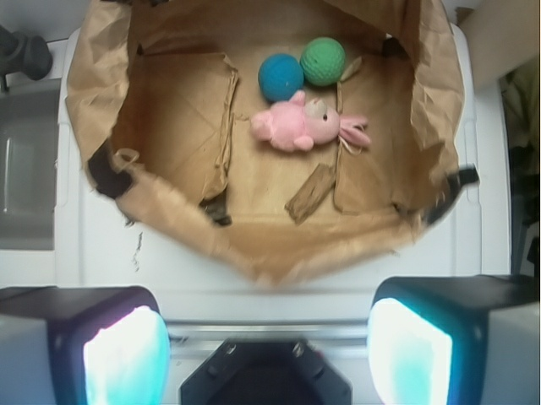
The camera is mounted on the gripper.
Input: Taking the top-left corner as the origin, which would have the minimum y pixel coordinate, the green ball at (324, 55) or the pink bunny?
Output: the green ball
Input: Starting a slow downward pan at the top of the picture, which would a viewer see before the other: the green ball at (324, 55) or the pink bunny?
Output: the green ball
